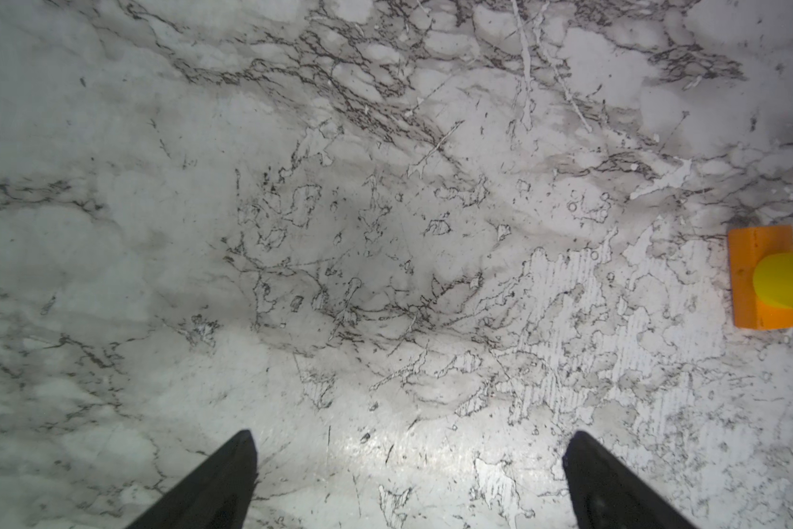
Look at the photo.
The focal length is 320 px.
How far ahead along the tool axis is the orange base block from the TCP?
11.3 centimeters
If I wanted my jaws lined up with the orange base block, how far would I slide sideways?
20.7 centimeters to the right
